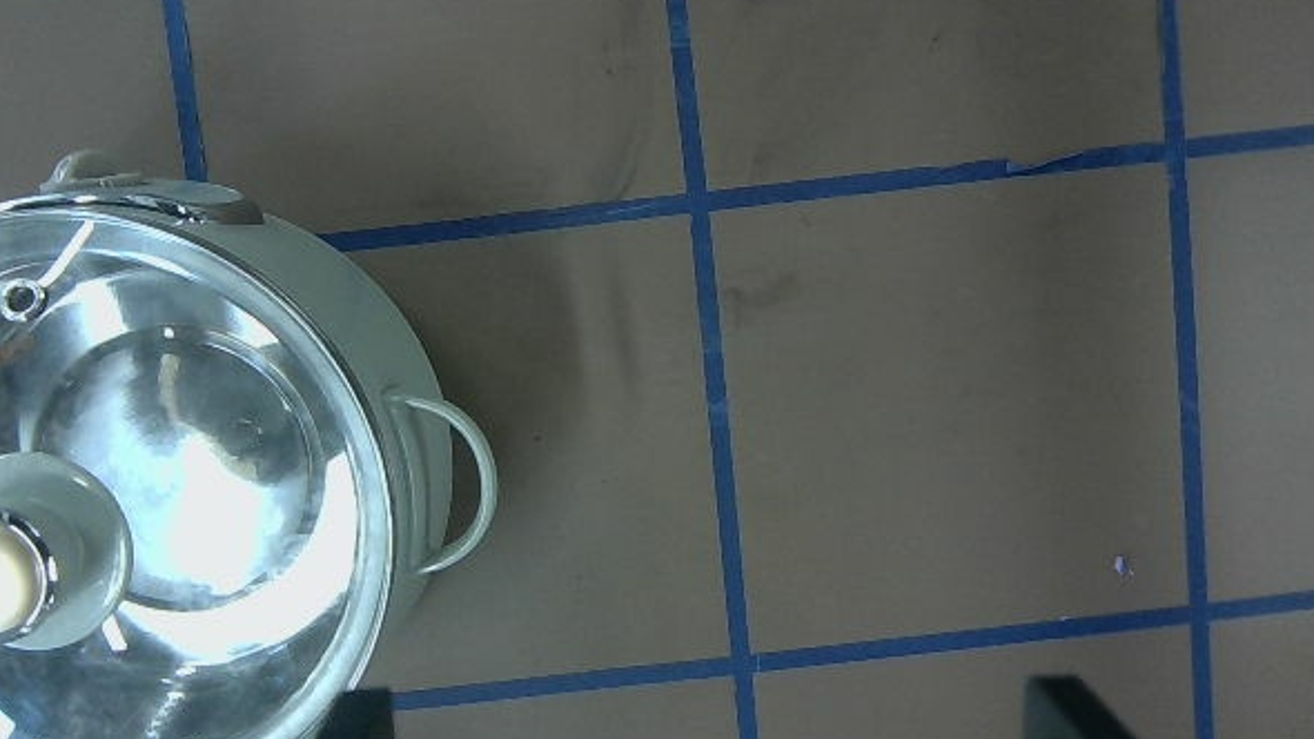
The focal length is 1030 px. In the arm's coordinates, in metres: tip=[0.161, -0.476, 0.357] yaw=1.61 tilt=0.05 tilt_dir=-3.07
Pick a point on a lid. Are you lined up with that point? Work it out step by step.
Lid: pixel (152, 517)
Spot straight below the gripper: (652, 406)
Offset right in the picture ≈ -0.209 m
Offset up in the picture ≈ -0.030 m
Picture right, in the arm's axes = (cos(yaw), sin(yaw)) = (cos(1.61), sin(1.61)) = (-0.039, 0.999)
Picture up, in the arm's axes = (-sin(yaw), cos(yaw)) = (-0.999, -0.039)
Move = offset right * picture right + offset up * picture up = -0.209 * (-0.039, 0.999) + (-0.030) * (-0.999, -0.039) = (0.038, -0.208) m
New position = tip + move = (0.161, -0.476) + (0.038, -0.208) = (0.199, -0.684) m
Length of the move = sqrt(0.038^2 + (-0.208)^2) = 0.211 m
Lined up (within 0.02 m)? 0.211 >= 0.02, so no
